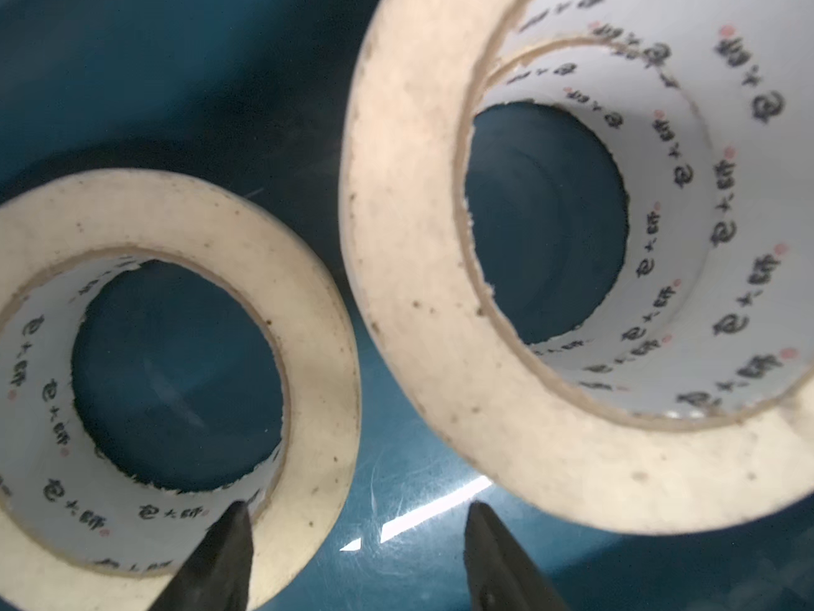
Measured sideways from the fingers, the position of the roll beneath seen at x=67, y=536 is 8 centimetres left.
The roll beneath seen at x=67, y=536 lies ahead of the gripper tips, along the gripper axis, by 1 centimetre.
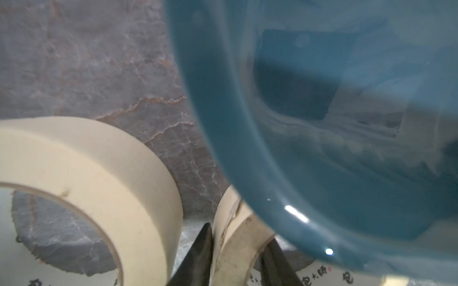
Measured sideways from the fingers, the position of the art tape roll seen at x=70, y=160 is 6 centimetres left.
